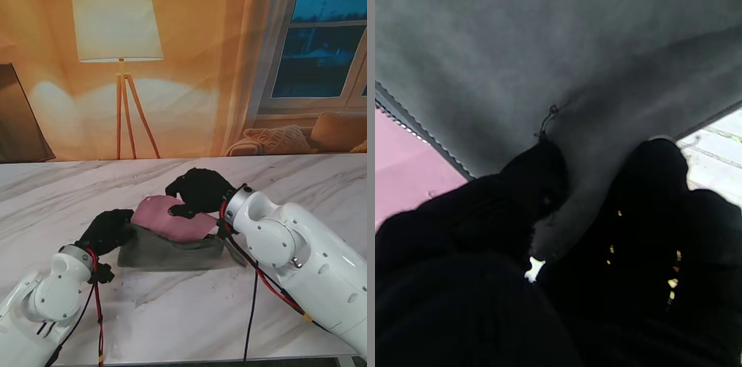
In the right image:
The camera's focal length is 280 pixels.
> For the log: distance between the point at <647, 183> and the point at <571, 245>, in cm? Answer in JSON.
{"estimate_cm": 4.3}
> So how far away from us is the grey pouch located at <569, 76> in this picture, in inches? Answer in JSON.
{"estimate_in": 4.9}
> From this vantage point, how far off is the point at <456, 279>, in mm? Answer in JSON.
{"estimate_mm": 54}
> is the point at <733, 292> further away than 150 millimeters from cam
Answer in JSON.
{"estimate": false}
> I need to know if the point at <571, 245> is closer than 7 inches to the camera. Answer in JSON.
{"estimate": true}
